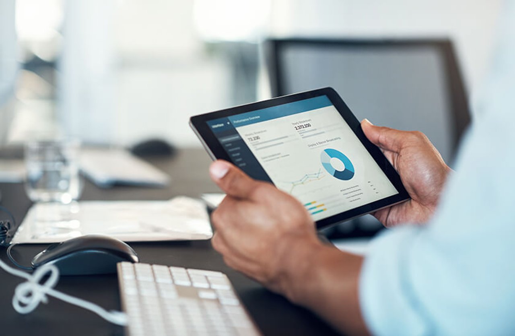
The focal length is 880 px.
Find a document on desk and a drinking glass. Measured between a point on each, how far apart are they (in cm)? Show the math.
Document on desk: at (117, 221), depth ≈ 110.6 cm
Drinking glass: at (52, 171), depth ≈ 132.6 cm
Difference in the image plane ≈ 14.7 cm
Depth difference = 132.6 − 110.6 = 22.0 cm
Total distance = √(difference in the image plane² + depth difference²) = √(14.7² + 22.0²) = 26.5 cm
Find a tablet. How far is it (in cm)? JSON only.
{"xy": [305, 152], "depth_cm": 97.9}
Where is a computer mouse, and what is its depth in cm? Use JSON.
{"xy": [86, 255], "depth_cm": 90.7}
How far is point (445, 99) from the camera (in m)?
1.653
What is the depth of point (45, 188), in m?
1.308
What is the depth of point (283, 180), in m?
0.946
